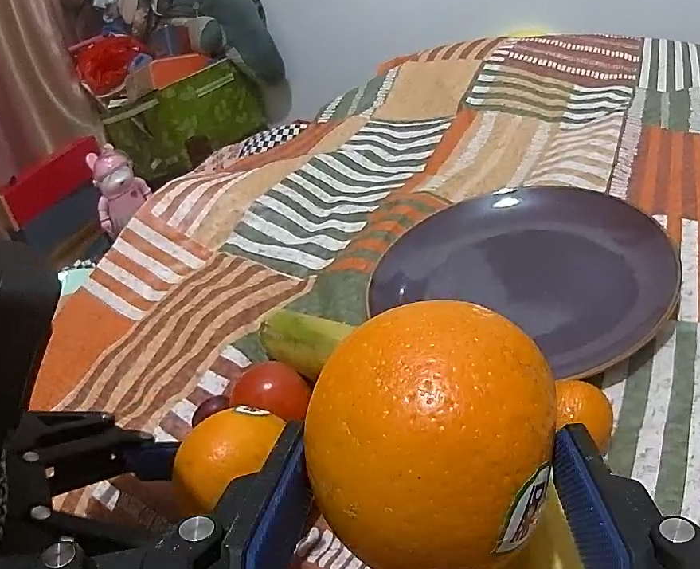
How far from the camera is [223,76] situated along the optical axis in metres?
1.562

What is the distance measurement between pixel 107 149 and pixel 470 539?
113.1 centimetres

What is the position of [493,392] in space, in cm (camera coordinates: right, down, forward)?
(2.8, 2.1, 9.3)

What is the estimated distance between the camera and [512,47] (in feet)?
1.986

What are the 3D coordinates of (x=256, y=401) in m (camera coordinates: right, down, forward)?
(-0.046, 0.055, 0.232)

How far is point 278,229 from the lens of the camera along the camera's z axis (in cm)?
44.9

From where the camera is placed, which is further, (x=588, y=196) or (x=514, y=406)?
(x=588, y=196)

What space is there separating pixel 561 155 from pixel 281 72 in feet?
4.670

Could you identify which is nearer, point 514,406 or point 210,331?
point 514,406

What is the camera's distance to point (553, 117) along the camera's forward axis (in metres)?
0.501

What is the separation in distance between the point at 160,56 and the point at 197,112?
0.252m

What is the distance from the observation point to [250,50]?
1548mm

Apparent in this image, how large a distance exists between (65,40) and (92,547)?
83.51 inches

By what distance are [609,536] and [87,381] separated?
36.6 cm

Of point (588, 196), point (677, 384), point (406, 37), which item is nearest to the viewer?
point (677, 384)

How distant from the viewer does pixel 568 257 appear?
0.972 feet

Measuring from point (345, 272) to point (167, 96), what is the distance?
1.331m

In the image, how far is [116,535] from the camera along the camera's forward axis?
0.428 feet

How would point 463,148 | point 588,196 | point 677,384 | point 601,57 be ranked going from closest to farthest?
point 677,384, point 588,196, point 463,148, point 601,57

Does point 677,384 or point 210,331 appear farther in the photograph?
point 210,331

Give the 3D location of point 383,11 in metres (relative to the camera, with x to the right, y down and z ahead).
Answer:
(0.073, -0.853, 1.374)

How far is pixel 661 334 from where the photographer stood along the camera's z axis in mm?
224

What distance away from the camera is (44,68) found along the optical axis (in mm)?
1413
